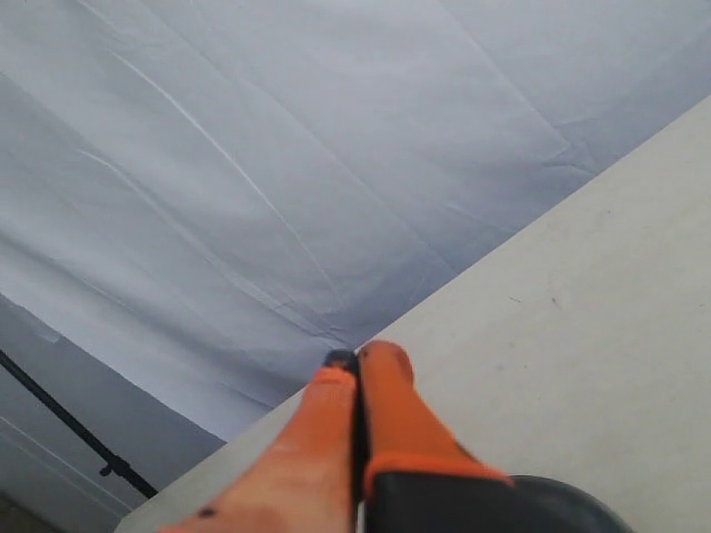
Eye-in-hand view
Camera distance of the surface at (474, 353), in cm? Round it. The surface at (474, 353) sits about 56cm away.
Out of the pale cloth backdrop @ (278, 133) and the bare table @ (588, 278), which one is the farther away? It's the pale cloth backdrop.
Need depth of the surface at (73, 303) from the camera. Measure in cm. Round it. About 105cm from the camera.
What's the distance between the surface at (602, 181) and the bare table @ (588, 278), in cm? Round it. I'd say 16cm.
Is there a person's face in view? No, there is no face in view.
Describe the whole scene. The view is tilted, with orange and black gripper fingers reaching up from the bottom over a pale tabletop. A creased, whitish cloth hangs behind the table, and a black pole shows at the left. A dark, rounded object is partly visible beside the gripper at the bottom.
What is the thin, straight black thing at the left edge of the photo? A black pole
